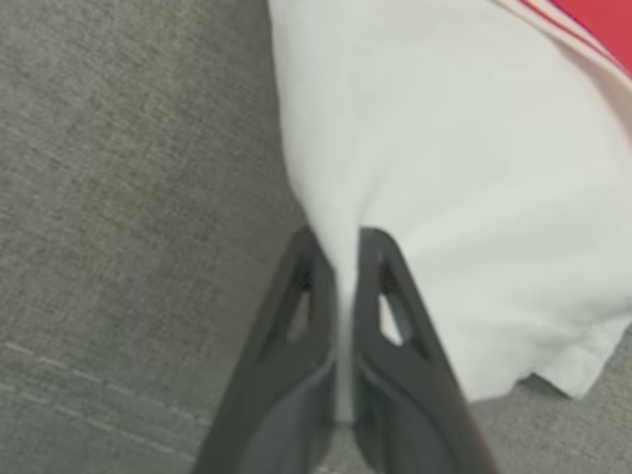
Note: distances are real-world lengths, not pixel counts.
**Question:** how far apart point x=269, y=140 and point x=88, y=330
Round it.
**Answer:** About 5 cm apart.

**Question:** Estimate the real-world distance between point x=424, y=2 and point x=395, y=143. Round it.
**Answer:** It's about 4 cm.

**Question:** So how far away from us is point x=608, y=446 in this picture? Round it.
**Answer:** Around 19 cm.

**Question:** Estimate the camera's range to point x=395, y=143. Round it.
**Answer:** Roughly 15 cm.

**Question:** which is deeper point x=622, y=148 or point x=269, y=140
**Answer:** Farther: point x=622, y=148

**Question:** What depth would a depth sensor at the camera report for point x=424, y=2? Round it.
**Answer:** The camera is 16 cm from point x=424, y=2.

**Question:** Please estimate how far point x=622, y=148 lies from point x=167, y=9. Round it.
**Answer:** Just about 11 cm.

